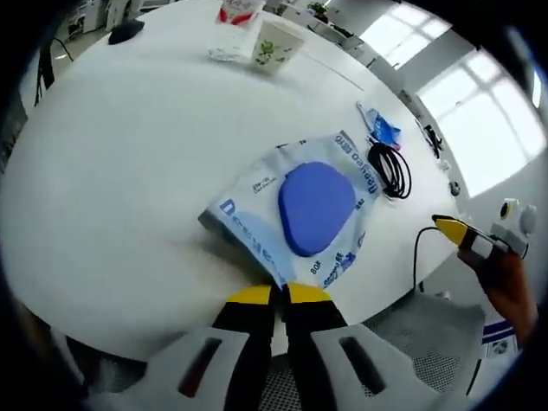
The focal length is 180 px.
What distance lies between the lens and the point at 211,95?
17.1 cm

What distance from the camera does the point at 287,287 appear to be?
10.0 centimetres

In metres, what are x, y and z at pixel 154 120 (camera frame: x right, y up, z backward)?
(-0.114, 0.080, -0.132)

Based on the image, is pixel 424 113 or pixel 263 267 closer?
pixel 263 267

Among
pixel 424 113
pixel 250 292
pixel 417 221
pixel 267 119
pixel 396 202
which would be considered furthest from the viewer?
pixel 424 113

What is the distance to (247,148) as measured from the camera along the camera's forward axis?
0.549 ft

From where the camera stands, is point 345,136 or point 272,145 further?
point 345,136

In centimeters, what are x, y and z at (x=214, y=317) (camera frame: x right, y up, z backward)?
(-4.3, -8.0, -10.7)

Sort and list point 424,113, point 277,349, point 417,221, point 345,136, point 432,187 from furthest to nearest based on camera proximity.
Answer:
point 424,113
point 432,187
point 417,221
point 345,136
point 277,349

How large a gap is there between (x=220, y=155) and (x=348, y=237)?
0.149m

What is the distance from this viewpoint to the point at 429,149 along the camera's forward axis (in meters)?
0.845

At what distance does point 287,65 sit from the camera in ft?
0.917

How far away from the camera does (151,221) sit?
11.0 cm

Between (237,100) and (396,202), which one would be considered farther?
(396,202)

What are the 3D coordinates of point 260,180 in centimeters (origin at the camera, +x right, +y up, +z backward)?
(-1.2, 2.1, -15.5)

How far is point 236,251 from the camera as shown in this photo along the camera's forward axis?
0.132 meters

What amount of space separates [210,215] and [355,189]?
0.558 feet

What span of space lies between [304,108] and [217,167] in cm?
16.8

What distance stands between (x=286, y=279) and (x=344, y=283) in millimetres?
78

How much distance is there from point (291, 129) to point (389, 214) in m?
0.198

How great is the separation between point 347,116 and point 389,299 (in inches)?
12.61

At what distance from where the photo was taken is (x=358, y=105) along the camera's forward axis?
0.349 m

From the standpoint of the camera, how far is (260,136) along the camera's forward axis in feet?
0.590
